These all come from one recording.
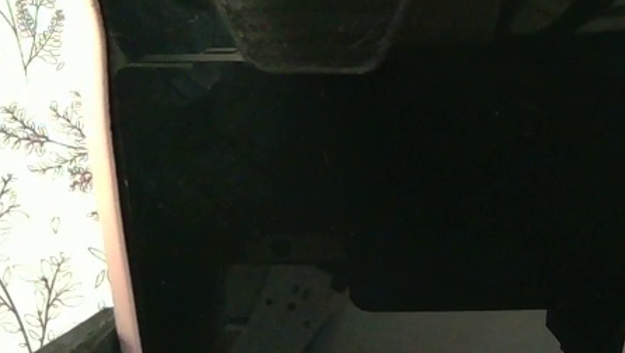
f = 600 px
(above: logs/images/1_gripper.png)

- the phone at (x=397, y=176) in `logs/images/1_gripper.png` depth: 7.4 cm
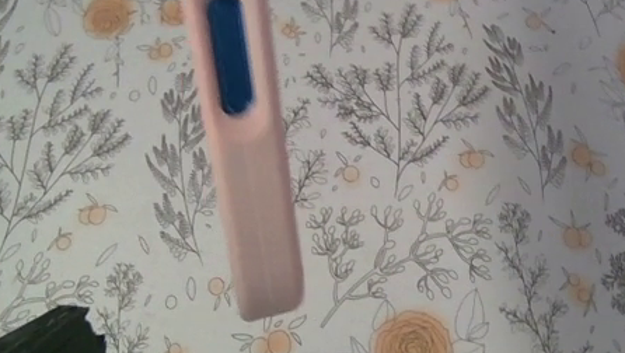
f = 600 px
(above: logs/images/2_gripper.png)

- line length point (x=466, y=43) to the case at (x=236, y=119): 28.6 cm
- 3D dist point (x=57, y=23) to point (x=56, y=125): 6.6 cm
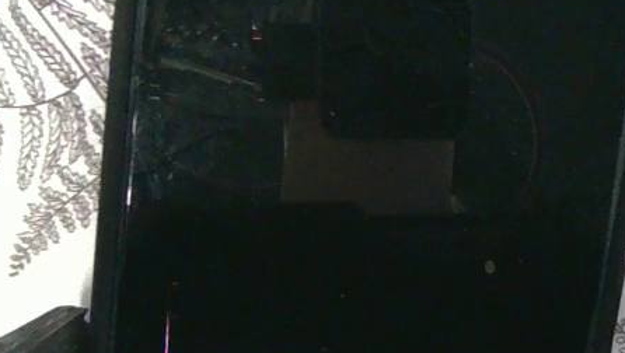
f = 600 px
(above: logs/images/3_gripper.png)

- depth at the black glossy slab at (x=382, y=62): 8.6 cm
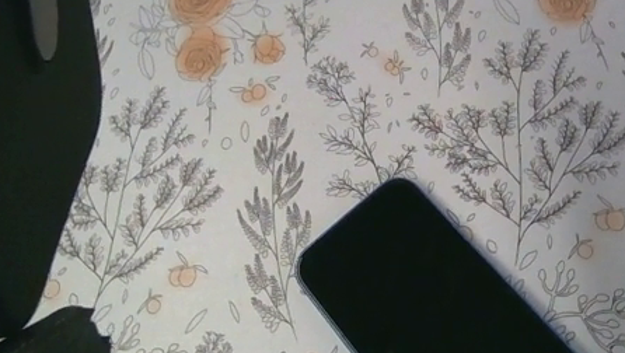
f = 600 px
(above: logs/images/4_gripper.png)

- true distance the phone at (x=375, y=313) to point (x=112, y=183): 15.4 cm
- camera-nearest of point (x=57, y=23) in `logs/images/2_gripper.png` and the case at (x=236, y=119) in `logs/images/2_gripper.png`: the case at (x=236, y=119) in `logs/images/2_gripper.png`
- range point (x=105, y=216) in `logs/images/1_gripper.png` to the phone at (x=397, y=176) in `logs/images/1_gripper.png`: 3.8 cm
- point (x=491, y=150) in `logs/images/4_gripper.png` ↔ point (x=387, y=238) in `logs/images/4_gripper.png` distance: 6.7 cm
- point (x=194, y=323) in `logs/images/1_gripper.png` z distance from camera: 8.6 cm
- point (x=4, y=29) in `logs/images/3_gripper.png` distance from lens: 9.6 cm
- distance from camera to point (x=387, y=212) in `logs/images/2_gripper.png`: 32.1 cm
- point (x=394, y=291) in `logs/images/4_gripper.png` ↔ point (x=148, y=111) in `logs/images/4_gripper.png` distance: 16.6 cm
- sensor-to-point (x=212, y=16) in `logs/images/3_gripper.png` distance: 8.6 cm
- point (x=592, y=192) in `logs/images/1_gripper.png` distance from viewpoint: 7.2 cm
